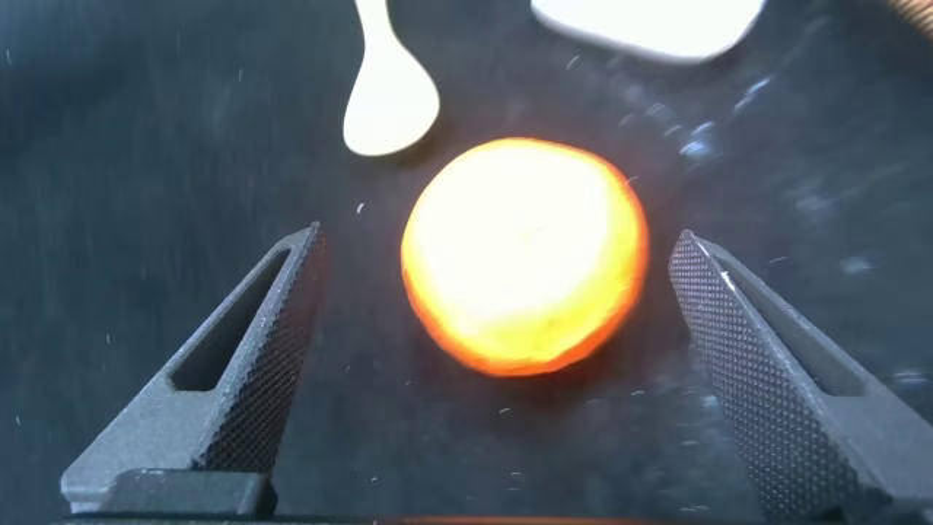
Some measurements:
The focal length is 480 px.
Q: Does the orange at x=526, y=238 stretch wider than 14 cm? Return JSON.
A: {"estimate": false}
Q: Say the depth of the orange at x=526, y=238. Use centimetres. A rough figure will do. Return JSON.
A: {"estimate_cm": 13}
